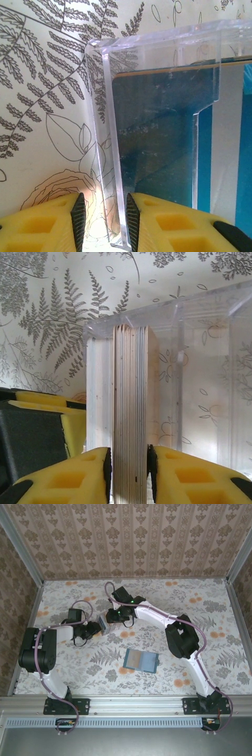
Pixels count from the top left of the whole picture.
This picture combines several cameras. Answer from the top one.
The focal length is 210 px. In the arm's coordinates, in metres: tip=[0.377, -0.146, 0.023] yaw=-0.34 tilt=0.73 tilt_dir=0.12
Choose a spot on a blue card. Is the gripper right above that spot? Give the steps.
Blue card: at (159, 136)
Going straight down, the gripper lands at: (96, 194)
Offset right in the image ≈ 0.008 m
Offset up in the image ≈ 0.032 m
Image right, in the arm's axes = (cos(yaw), sin(yaw)) = (cos(-0.34), sin(-0.34)) = (0.943, -0.333)
Image up, in the arm's axes = (-sin(yaw), cos(yaw)) = (0.333, 0.943)
Move = offset right × image right + offset up × image up = 0.008 × (0.943, -0.333) + 0.032 × (0.333, 0.943) = (0.018, 0.028) m
Goal = tip + move = (0.377, -0.146) + (0.018, 0.028) = (0.395, -0.118) m
Distance to move = √(0.018² + 0.028²) = 0.033 m
Lined up (within 0.02 m)? 0.033 ≥ 0.02, so no
